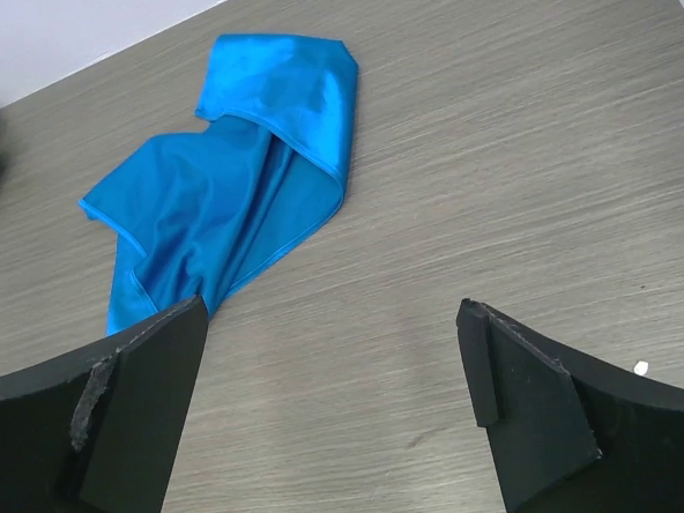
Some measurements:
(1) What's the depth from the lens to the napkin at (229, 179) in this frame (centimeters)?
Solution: About 44.6 centimeters.
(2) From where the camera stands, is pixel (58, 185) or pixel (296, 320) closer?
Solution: Pixel (296, 320).
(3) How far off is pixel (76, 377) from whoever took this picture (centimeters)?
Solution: About 8.1 centimeters.
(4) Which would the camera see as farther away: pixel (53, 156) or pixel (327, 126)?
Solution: Pixel (53, 156).
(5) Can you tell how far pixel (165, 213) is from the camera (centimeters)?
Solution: About 45.6 centimeters.
